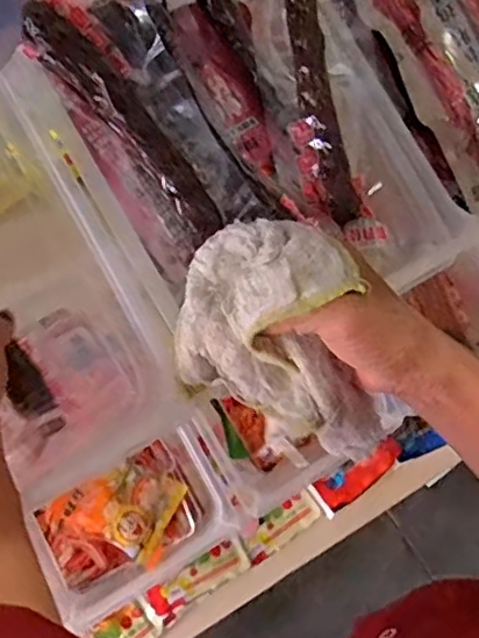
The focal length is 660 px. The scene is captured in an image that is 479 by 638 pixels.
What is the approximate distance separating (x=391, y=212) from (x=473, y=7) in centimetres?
21.1

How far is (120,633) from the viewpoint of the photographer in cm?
88.1

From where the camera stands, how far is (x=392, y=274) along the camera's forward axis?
452 millimetres

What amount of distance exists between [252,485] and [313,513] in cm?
30.5

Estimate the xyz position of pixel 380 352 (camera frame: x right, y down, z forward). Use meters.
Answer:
(0.075, 0.018, 0.345)

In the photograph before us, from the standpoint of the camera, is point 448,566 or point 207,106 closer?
point 207,106

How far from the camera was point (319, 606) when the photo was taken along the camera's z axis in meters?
1.176

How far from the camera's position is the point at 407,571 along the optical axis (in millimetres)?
1224

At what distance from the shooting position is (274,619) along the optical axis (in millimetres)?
1147

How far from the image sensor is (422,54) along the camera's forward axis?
0.486m

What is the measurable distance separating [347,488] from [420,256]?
1.717 feet

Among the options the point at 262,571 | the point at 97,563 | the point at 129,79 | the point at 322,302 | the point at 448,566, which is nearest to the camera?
the point at 322,302

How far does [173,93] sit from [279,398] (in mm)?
209

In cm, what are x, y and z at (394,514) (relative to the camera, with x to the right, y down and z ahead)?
(30.1, 37.8, 126.5)

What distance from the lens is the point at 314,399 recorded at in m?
0.375

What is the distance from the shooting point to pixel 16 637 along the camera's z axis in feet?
0.955

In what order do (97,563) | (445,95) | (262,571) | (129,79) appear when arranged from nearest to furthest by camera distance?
(129,79) → (445,95) → (97,563) → (262,571)

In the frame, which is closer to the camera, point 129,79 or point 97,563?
point 129,79

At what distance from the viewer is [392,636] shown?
1.253 feet

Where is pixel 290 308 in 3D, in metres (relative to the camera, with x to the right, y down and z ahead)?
(0.027, -0.006, 0.344)

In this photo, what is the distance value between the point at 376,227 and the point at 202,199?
121 millimetres

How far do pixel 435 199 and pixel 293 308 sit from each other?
6.64 inches
